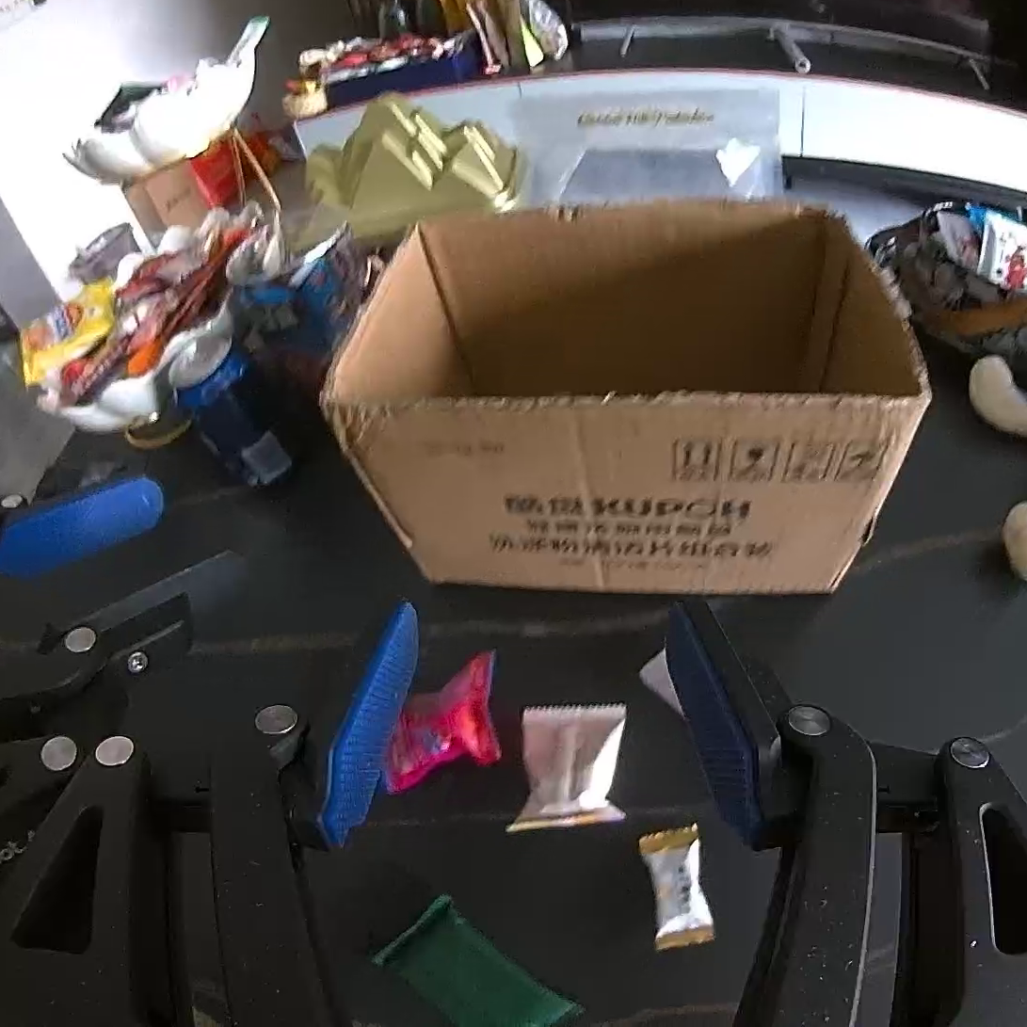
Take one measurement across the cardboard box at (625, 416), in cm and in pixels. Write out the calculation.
Real size ≈ 20.5 cm
Edges: (625, 203), (625, 592)
Size in the image = 592 - 203 = 389 px
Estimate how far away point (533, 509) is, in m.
0.25
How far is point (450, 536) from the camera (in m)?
0.28
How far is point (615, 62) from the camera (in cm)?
112.0
